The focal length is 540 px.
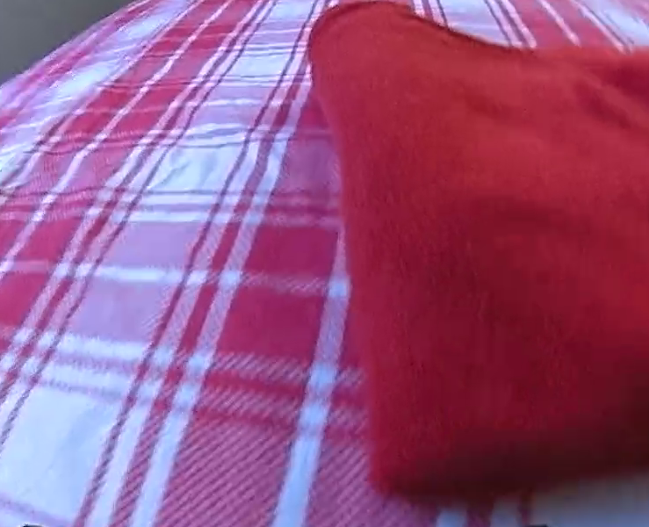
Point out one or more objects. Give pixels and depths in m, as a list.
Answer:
- red-and-white plaid bed (122, 340): 0.183 m
- red knitted sweater (586, 252): 0.125 m

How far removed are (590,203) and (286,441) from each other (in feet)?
0.362

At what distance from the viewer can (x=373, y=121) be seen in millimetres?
182

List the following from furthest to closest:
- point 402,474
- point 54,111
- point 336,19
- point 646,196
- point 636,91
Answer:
point 54,111 > point 336,19 > point 636,91 > point 646,196 > point 402,474

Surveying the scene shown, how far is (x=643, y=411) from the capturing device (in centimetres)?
10.5

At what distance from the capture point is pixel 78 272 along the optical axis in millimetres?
217

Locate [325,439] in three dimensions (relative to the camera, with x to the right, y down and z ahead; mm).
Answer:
(1, 49, 144)

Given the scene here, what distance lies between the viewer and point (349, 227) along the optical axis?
0.161 meters

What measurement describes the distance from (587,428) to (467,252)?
0.051m

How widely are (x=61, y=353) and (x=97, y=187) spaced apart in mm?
117

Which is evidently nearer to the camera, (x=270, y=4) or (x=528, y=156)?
(x=528, y=156)

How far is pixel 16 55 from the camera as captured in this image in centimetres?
136.4

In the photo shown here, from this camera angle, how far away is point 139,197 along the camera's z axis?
25.7 centimetres

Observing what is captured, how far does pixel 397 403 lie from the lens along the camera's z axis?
119mm

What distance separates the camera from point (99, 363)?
0.176 m

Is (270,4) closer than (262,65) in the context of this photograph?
No

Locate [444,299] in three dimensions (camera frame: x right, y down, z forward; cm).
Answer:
(2.9, 0.8, 12.6)

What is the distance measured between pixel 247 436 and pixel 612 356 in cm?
10.1
